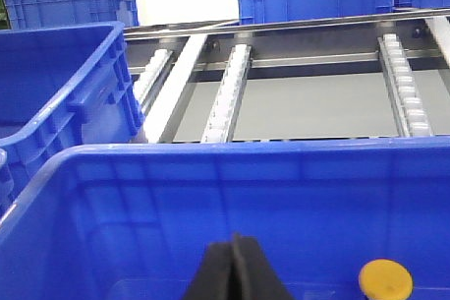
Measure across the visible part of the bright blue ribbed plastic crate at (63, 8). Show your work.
Physical size ≈ 48.3 cm
Edge pixels: (7, 10), (136, 6)
Apparent size = sqrt((136 - 7)^2 + (10 - 6)^2) = 129 px
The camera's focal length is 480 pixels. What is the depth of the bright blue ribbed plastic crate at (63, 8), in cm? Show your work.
Depth = focal length * physical size / apparent size = 480 * 48.3 / 129 = 179.7 cm
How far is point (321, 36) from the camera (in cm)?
102.4
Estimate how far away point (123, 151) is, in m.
0.414
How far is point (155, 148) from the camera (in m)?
0.411
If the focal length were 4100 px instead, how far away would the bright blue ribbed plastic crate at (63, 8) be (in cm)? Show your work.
Depth = focal length * physical size / apparent size = 4100 * 48.3 / 129 = 1535.1 cm
